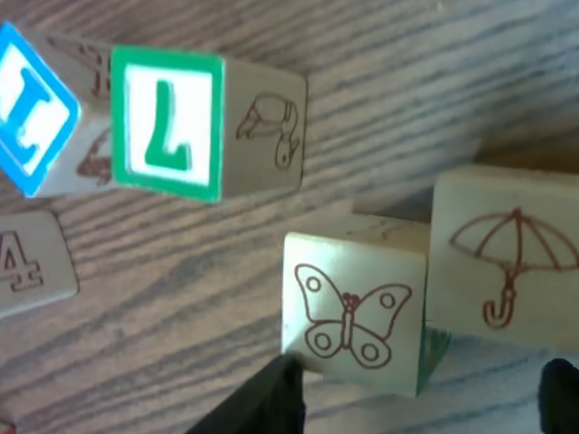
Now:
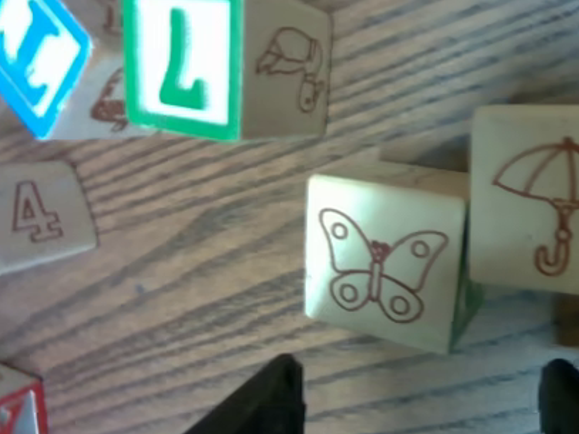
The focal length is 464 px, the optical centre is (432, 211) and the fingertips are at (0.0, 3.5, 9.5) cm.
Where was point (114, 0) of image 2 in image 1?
[101, 65]
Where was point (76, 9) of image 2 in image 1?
[66, 76]
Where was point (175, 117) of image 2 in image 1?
[160, 177]
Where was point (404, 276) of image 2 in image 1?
[373, 325]
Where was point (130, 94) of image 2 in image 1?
[117, 157]
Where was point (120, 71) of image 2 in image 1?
[107, 132]
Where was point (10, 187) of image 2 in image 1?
out of view
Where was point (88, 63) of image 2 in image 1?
[77, 126]
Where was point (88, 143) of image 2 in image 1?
[72, 193]
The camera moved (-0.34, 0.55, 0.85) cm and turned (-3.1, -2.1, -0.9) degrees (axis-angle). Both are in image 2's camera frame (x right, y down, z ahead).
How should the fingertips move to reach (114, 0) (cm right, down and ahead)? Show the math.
Same point in image 1: (101, 65)
Lens distortion: small
With the camera's turn undone = (101, 65) rotated by (3.1, 2.1, 0.9) degrees = (123, 36)
Parallax in y = 36 − 0 = 36 px
Pixels from centre = 36 − 211 = -175 px
Depth = (focal length × move down − pixels from centre × move ahead) / parallax = (464 × 0.55 − (-175) × 0.85) / 36 = (255.2 − (-148.75)) / 36 = 403.95 / 36 = 11.2 cm
Right of the camera ≈ -7.8 cm
Down from the camera ≈ -5.2 cm
Offset = (right, down, depth) − fingertips = (-7.8, -5.2, 11.2) − (0.0, 3.5, 9.5) = (-7.8, -8.7, 1.7) cm
If I closed now, would that point be between the fingertips? no
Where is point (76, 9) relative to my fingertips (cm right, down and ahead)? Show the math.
Same point in image 1: (66, 76)
Lens distortion: small
With the camera's turn undone = (66, 76) rotated by (3.1, 2.1, 0.9) degrees = (89, 47)
Parallax in y = 47 − 9 = 38 px
Pixels from centre = 47 − 211 = -164 px
Depth = (focal length × move down − pixels from centre × move ahead) / parallax = (464 × 0.55 − (-164) × 0.85) / 38 = (255.2 − (-139.4)) / 38 = 394.6 / 38 = 10.4 cm
Right of the camera = (x − centre x) × depth / focal length = (76 − 432) × 10.4 / 464 = -8.0 cm
Down from the camera = (y − centre y) × depth / focal length = (9 − 211) × 10.4 / 464 = -4.5 cm
Offset = (right, down, depth) − fingertips = (-8.0, -4.5, 10.4) − (0.0, 3.5, 9.5) = (-8.0, -8.0, 0.9) cm
If I closed now, would that point be between the fingertips? no
